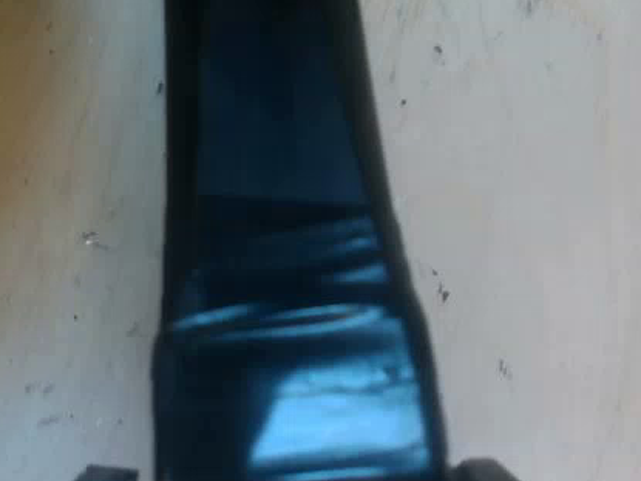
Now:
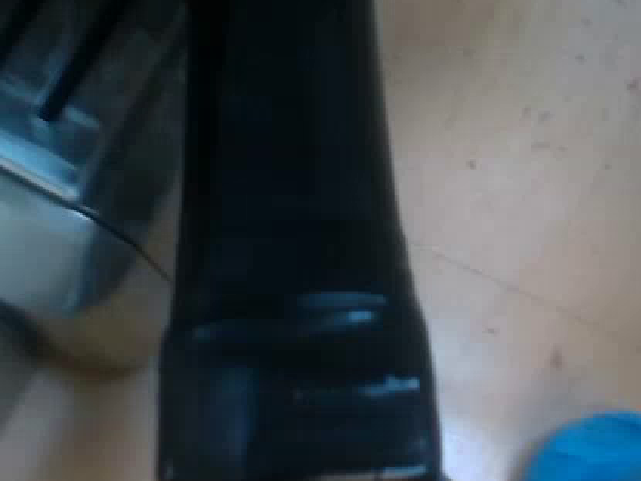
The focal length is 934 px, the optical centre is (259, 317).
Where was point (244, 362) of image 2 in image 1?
moved
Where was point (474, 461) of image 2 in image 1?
out of view
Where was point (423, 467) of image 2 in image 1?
on the gripper
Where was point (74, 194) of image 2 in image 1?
out of view
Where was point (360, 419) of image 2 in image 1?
moved
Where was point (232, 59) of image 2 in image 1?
moved
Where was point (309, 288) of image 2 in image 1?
moved
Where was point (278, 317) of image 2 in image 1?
moved
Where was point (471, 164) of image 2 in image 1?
out of view
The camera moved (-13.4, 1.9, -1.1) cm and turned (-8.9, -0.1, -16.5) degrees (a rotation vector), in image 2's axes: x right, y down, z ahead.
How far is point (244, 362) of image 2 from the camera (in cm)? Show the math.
In image 1: it moved, so can't triangulate
Depth by eye ~ 9.1 cm
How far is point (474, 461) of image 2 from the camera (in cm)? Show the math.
In image 1: out of view, so can't triangulate
Depth by eye ~ 24.1 cm
